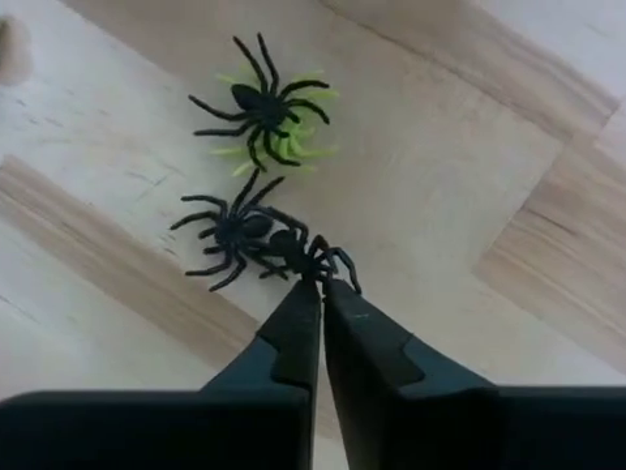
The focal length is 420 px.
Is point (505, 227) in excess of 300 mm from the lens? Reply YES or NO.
NO.
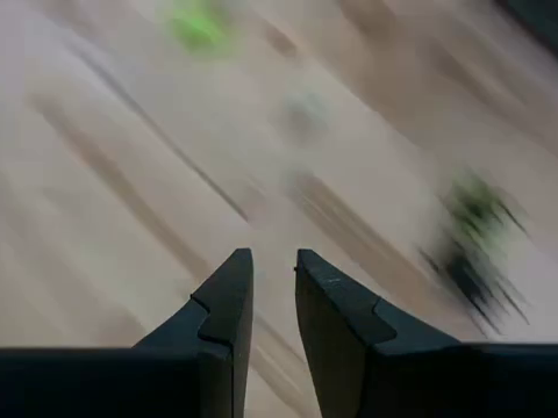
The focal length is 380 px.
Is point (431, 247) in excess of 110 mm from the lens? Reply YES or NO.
YES.
